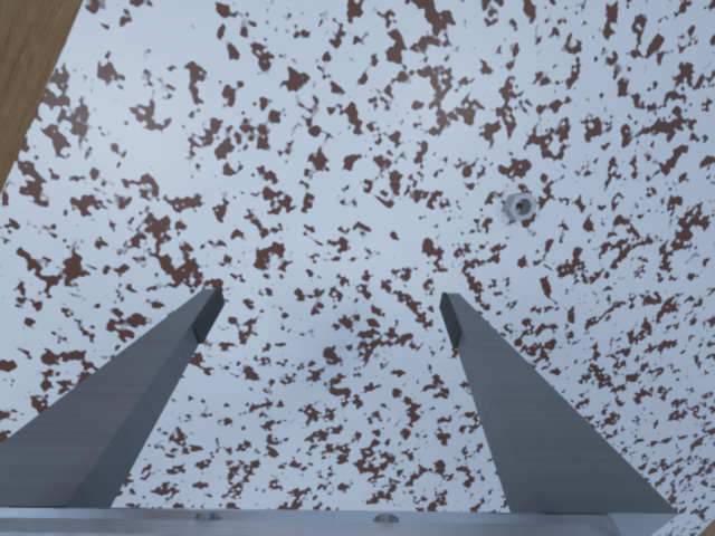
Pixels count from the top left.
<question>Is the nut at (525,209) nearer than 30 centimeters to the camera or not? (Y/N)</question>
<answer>Y.</answer>
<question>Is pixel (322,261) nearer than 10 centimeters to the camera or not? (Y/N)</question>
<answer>N.</answer>
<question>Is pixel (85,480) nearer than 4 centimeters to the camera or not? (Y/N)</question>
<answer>N.</answer>
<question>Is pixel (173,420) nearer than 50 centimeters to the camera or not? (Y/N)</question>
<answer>Y.</answer>
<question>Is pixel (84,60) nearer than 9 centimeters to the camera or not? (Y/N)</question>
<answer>N.</answer>
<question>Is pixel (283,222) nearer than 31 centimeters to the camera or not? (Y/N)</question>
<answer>Y.</answer>
